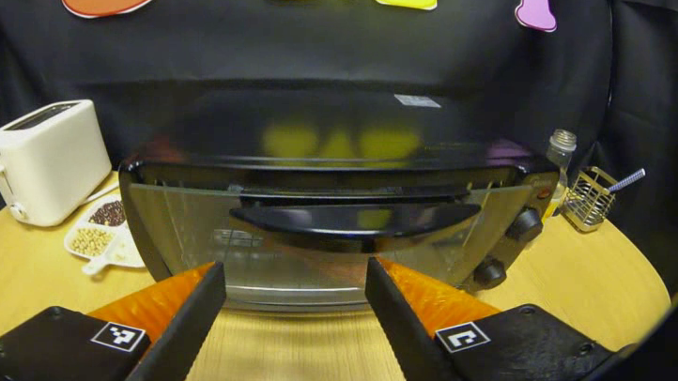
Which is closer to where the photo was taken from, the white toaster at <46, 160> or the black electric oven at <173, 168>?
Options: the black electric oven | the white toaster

the black electric oven

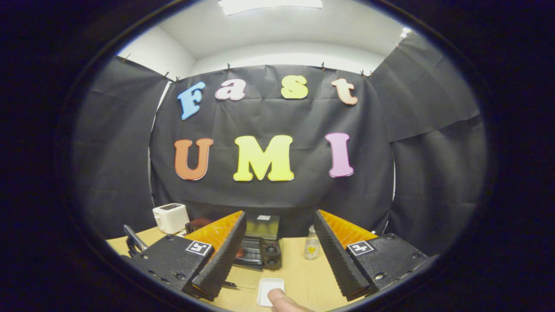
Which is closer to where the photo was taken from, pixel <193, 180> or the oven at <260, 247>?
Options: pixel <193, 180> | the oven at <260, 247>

the oven at <260, 247>

